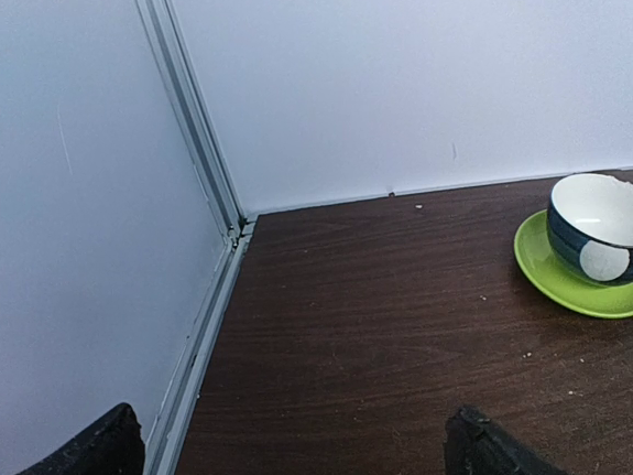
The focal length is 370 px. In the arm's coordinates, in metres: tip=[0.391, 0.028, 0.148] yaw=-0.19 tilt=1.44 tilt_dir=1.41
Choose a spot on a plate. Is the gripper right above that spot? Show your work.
Plate: pixel (587, 299)
Spot straight below the gripper: below the image
Gap right in the image ≈ 0.216 m
Gap up in the image ≈ 0.121 m
Image right, in the arm's axes = (cos(yaw), sin(yaw)) = (cos(-0.19), sin(-0.19)) = (0.982, -0.189)
Image up, in the arm's axes = (-sin(yaw), cos(yaw)) = (0.189, 0.982)
Move = gap right × image right + gap up × image up = 0.216 × (0.982, -0.189) + 0.121 × (0.189, 0.982) = (0.235, 0.078) m
Target = tip + move = (0.391, 0.028) + (0.235, 0.078) = (0.626, 0.106) m
Distance to move = √(0.235² + 0.078²) = 0.248 m
Lined up (within 0.02 m)? 0.248 ≥ 0.02, so no
